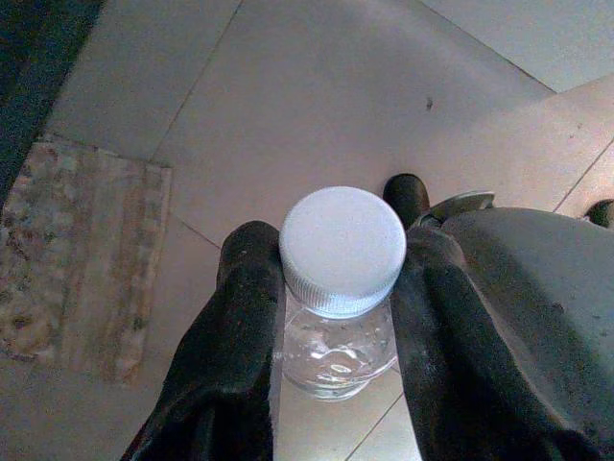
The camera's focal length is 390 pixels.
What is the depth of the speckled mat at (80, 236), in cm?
76.3
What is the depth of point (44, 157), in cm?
70.3
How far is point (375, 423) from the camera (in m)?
0.689
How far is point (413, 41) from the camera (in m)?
0.607
